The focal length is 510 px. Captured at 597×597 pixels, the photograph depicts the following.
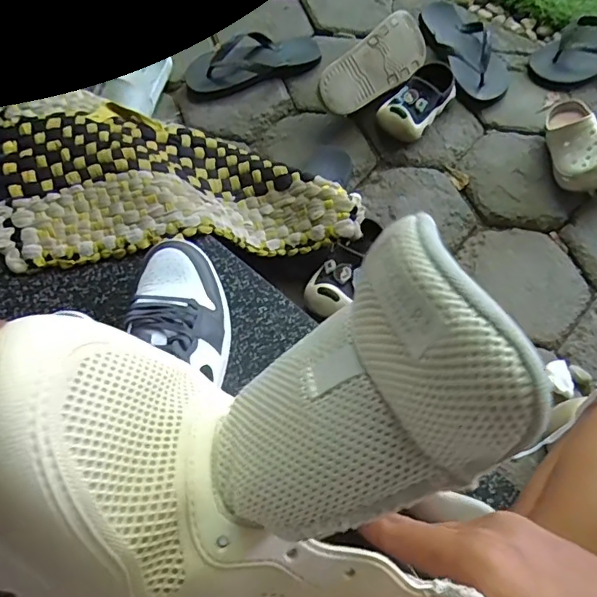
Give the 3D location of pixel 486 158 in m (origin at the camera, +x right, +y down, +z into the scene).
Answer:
(0.324, -0.240, 0.880)

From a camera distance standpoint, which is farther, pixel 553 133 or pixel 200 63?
pixel 200 63

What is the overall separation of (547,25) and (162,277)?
37.13 inches

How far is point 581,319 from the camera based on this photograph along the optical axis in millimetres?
741

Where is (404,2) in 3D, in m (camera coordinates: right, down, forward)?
(0.223, -0.620, 1.072)

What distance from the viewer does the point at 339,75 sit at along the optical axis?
2.819 feet

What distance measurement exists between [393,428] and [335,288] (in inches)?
21.79

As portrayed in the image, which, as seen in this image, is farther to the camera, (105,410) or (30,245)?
(30,245)

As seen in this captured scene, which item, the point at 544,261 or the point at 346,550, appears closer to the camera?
the point at 346,550

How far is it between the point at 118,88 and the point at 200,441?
2.747 feet

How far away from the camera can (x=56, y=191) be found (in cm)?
67.1

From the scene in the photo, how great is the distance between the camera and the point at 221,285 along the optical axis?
0.593 meters

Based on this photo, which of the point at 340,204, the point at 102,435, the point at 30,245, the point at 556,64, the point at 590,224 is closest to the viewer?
the point at 102,435

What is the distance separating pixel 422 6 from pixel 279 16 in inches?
11.55

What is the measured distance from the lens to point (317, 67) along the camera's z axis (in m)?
0.995

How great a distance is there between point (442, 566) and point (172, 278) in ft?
1.365

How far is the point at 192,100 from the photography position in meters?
0.974

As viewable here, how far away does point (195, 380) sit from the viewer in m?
0.238

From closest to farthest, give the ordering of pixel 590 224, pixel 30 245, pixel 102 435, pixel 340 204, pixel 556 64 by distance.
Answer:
pixel 102 435, pixel 30 245, pixel 340 204, pixel 590 224, pixel 556 64

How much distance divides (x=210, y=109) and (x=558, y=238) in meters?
0.649

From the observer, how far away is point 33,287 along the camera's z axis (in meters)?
0.613

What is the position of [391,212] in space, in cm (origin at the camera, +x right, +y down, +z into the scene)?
(15.1, -13.9, 82.9)

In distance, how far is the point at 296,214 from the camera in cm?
75.2
